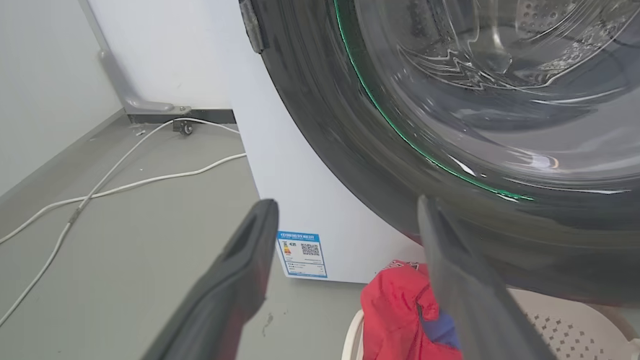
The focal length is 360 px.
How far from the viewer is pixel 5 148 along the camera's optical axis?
2.861ft

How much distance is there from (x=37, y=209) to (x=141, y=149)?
298mm

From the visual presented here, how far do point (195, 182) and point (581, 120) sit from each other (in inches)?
33.75

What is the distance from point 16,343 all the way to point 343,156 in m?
0.680

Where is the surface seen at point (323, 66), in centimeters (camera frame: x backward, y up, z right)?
(-33.2, 10.6, 0.3)

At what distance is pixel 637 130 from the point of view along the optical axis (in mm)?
329

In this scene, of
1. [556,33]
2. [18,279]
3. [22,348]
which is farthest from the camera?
[18,279]

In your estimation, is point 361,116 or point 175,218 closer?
point 361,116

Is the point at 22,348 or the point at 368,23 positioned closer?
the point at 368,23

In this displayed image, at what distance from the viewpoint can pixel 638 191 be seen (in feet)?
0.956

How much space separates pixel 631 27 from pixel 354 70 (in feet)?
0.883

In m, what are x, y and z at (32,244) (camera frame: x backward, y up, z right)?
(-0.850, -0.146, -0.643)

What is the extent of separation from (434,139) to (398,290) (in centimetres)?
17.8

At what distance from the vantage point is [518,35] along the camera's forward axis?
338 mm

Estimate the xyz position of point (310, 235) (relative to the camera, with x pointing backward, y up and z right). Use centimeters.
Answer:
(-53.3, -8.3, -1.4)

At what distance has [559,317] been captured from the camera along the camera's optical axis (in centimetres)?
39.4

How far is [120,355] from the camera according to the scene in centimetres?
59.4

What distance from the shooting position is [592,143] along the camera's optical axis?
35.0cm

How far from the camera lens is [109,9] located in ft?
3.373

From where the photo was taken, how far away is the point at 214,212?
0.845 metres

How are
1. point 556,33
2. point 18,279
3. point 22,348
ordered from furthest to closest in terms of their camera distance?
1. point 18,279
2. point 22,348
3. point 556,33

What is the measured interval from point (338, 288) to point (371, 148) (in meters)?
0.333

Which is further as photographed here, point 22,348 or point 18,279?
point 18,279
